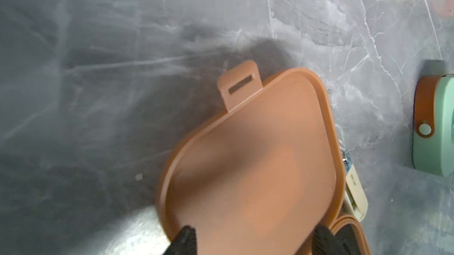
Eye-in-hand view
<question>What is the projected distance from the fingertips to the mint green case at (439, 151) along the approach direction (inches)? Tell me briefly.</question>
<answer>Approximately 5.9 in.</answer>
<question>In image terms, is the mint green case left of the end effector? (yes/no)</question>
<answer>No</answer>
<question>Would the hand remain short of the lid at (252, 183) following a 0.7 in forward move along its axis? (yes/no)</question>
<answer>Yes</answer>
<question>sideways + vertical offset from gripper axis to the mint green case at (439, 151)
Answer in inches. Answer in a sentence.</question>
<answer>Shift 7.7 in to the right and 3.1 in down.</answer>
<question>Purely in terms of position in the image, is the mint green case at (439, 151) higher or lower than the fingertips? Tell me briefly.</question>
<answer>The mint green case at (439, 151) is higher in the image.</answer>
